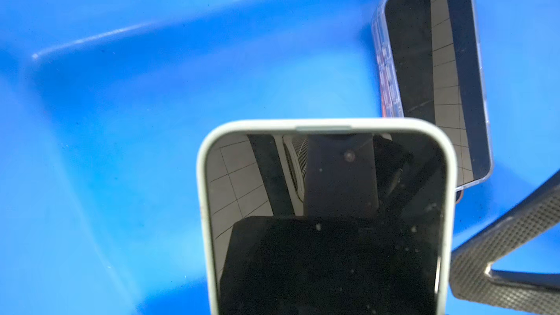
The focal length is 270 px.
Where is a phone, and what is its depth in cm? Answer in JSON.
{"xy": [330, 244], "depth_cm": 8.3}
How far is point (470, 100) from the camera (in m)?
0.206
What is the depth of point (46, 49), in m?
0.170
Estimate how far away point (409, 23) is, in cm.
19.2
